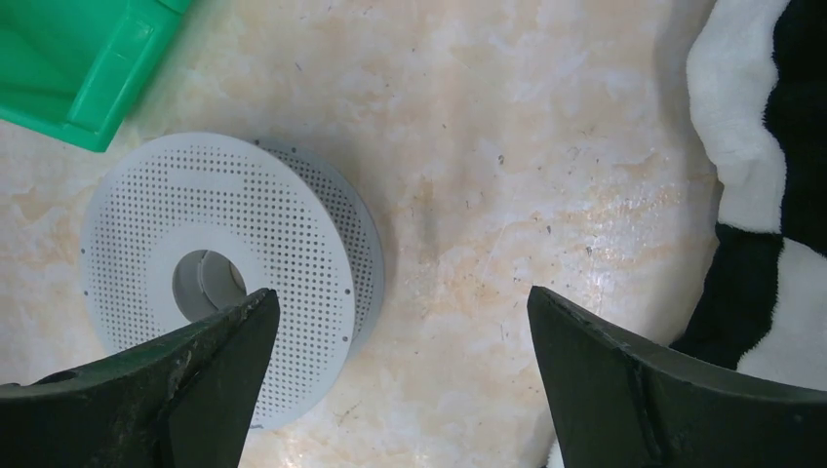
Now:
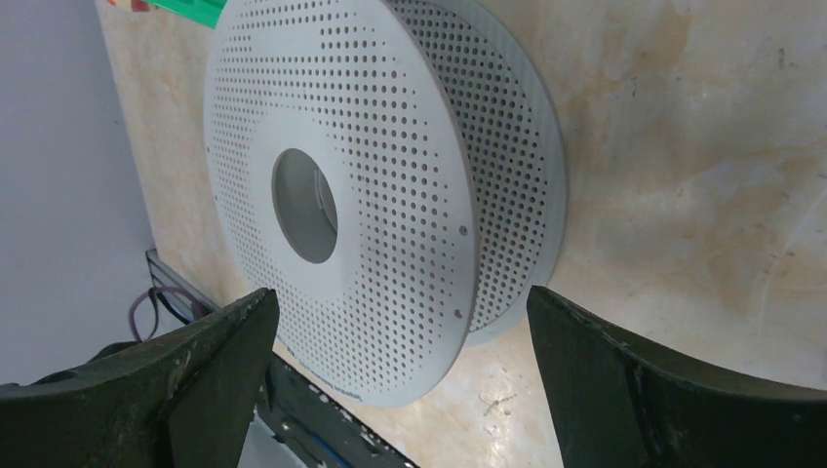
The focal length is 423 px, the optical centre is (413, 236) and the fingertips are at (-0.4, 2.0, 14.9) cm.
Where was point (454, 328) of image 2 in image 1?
[343, 348]
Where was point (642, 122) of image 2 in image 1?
[417, 229]
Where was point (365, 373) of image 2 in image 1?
[267, 403]
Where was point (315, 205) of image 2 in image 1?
[198, 290]
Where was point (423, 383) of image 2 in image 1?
[318, 395]
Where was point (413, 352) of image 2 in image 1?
[311, 372]
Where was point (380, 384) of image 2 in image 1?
[282, 406]
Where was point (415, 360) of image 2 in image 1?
[314, 377]
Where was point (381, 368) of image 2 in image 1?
[284, 393]
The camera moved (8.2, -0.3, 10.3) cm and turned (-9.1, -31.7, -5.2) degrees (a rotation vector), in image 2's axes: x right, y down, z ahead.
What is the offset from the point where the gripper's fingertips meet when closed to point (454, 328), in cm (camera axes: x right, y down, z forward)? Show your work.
In image 1: (343, 348)
Lens distortion: small
Corrected for the turn = (343, 348) rotated by (9.1, 31.7, 5.2) degrees = (578, 286)
Disparity in x = 578 - 454 = 124 px
Pixels from centre = 578 - 413 = 165 px
Depth = (focal length * move right - pixels from centre * move ahead) / disparity = (423 * 8.2 - 165 * 10.3) / 124 = (3468.6 - 1699.5) / 124 = 1769.1 / 124 = 14.3 cm
Right of the camera = (x - centre x) * depth / focal length = (454 - 413) * 14.3 / 423 = 1.4 cm
Down from the camera = (y - centre y) * depth / focal length = (328 - 236) * 14.3 / 423 = 3.1 cm
From the fingertips = (right, down, depth) - fingertips = (1.4, 3.1, 14.3) - (-0.4, 2.0, 14.9) = (1.8, 1.1, -0.6) cm
Between the fingers? yes
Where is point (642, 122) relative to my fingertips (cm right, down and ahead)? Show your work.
In image 1: (417, 229)
Lens distortion: small
Corrected for the turn = (417, 229) rotated by (9.1, 31.7, 5.2) degrees = (687, 164)
Disparity in x = 687 - 642 = 45 px
Pixels from centre = 687 - 413 = 274 px
Depth = (focal length * move right - pixels from centre * move ahead) / disparity = (423 * 8.2 - 274 * 10.3) / 45 = (3468.6 - 2822.2) / 45 = 646.4 / 45 = 14.4 cm
Right of the camera = (x - centre x) * depth / focal length = (642 - 413) * 14.4 / 423 = 7.8 cm
Down from the camera = (y - centre y) * depth / focal length = (122 - 236) * 14.4 / 423 = -3.9 cm
From the fingertips = (right, down, depth) - fingertips = (7.8, -3.9, 14.4) - (-0.4, 2.0, 14.9) = (8.2, -5.9, -0.5) cm
Between the fingers? no
